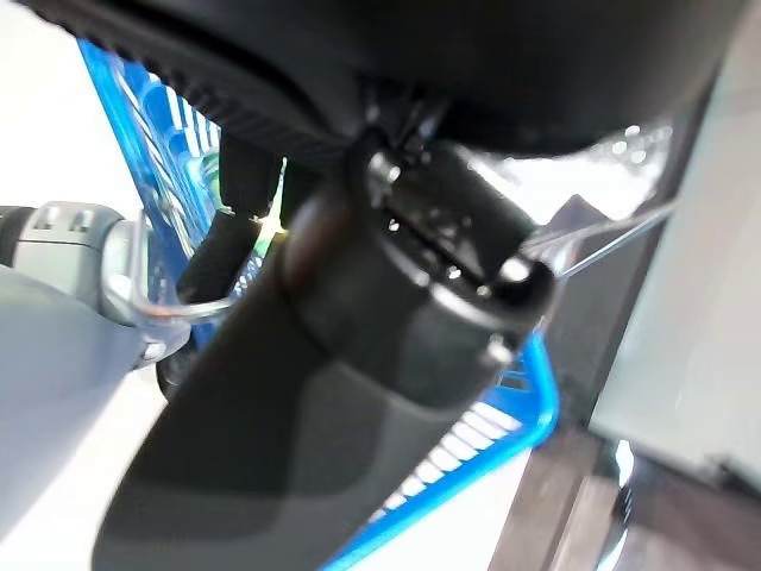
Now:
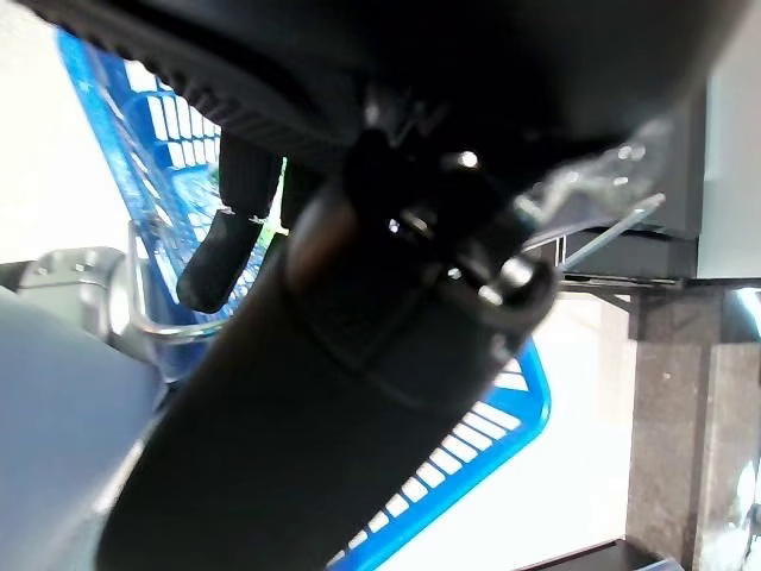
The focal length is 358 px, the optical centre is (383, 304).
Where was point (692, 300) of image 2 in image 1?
[579, 434]
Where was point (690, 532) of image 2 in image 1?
out of view
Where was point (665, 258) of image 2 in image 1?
[570, 401]
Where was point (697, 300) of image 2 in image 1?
[582, 436]
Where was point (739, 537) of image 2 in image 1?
out of view
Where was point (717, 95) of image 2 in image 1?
[647, 297]
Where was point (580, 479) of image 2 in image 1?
[449, 549]
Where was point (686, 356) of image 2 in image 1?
[560, 475]
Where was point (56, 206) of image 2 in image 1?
[107, 189]
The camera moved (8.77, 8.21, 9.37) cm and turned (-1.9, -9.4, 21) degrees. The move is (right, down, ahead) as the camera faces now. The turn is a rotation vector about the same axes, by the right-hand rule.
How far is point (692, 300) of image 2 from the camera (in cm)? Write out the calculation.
In image 1: (579, 434)
Lens distortion: small
With the camera's turn undone = (579, 434) rotated by (1.9, 9.4, -21) degrees = (698, 337)
Parallax in y = 337 − 300 = 37 px
Pixels from centre = 337 − 304 = 33 px
Depth = (focal length × move down − pixels from centre × move ahead) ÷ parallax = (358 × 8.21 − 33 × 9.37) ÷ 37 = (2939.18 − 309.21) ÷ 37 = 2629.97 ÷ 37 = 71.1 cm
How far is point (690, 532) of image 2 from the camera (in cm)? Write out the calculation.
In image 1: out of view, so can't triangulate
Depth by eye ≈ 70.9 cm
